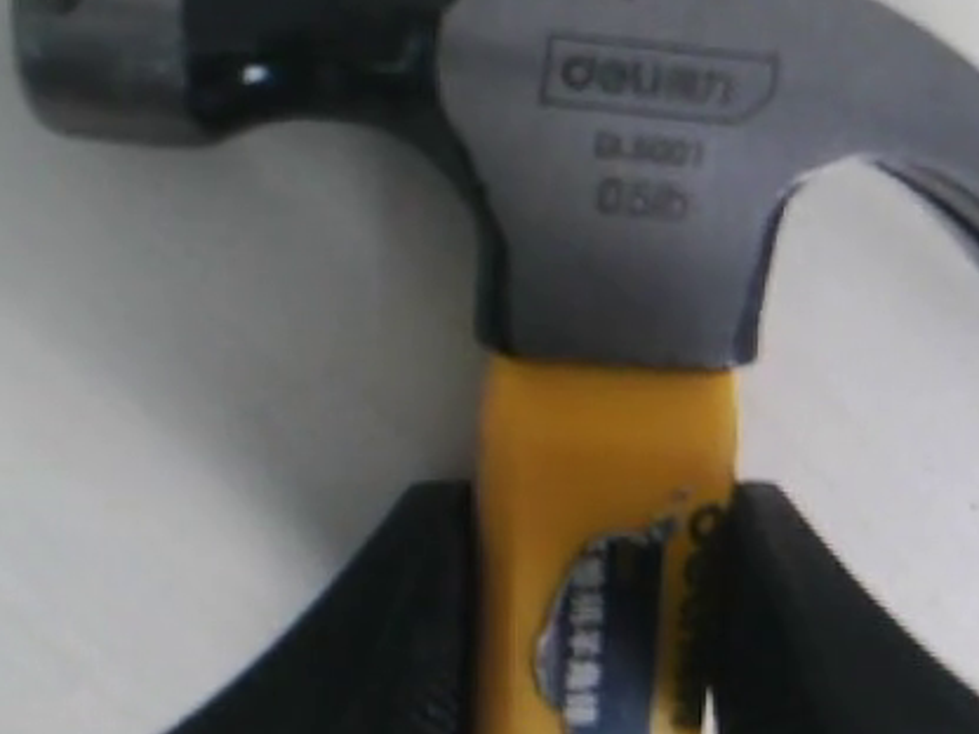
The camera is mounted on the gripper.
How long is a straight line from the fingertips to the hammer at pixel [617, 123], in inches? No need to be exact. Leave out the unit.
2
